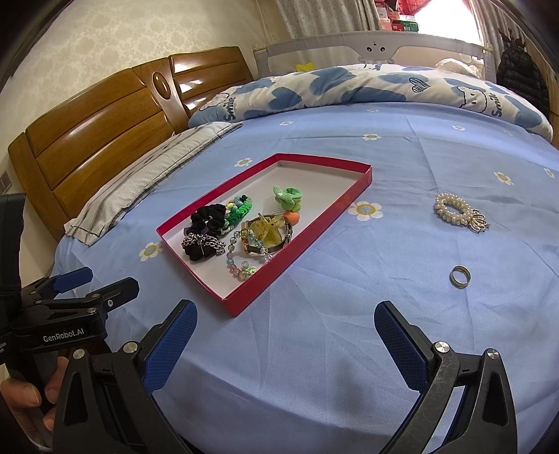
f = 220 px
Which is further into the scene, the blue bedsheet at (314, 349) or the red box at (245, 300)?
red box
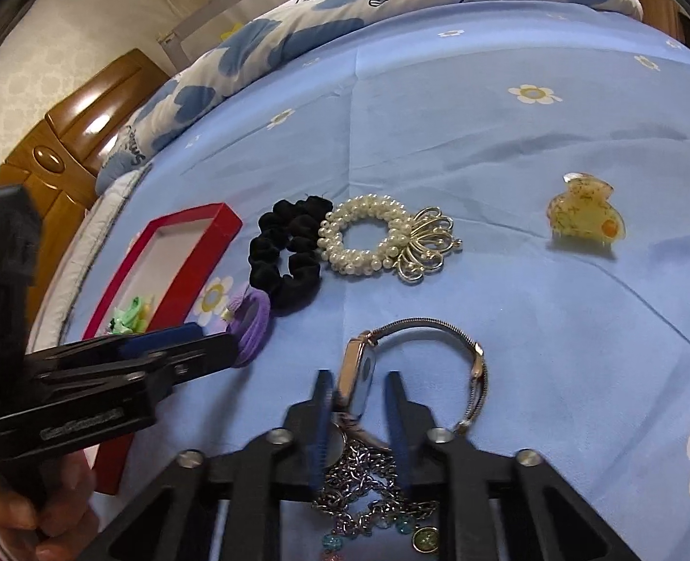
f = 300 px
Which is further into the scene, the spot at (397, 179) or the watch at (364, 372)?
spot at (397, 179)
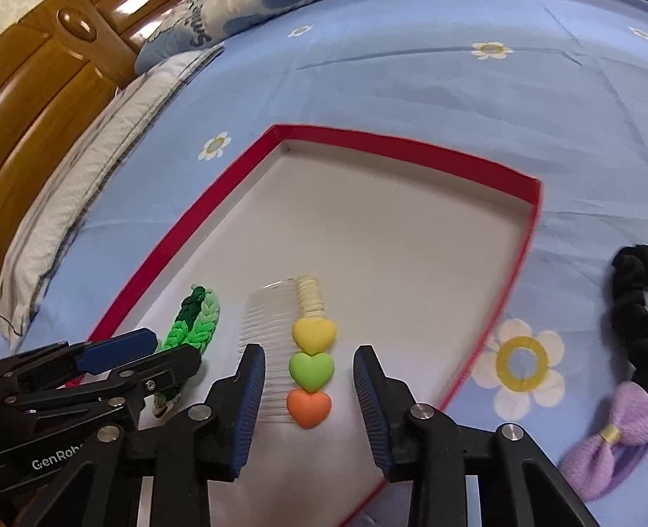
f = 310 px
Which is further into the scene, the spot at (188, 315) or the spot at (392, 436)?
spot at (188, 315)
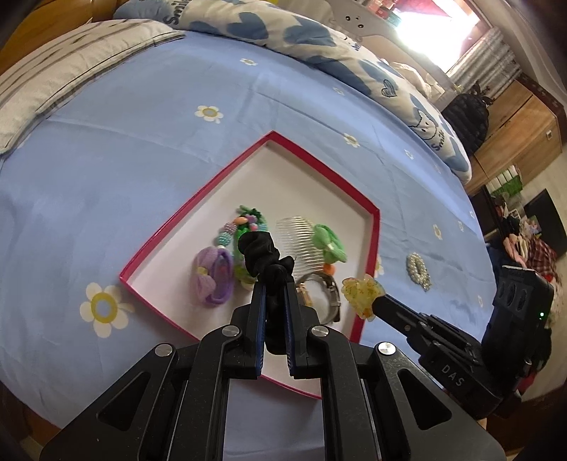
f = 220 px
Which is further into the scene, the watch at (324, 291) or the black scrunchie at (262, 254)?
watch
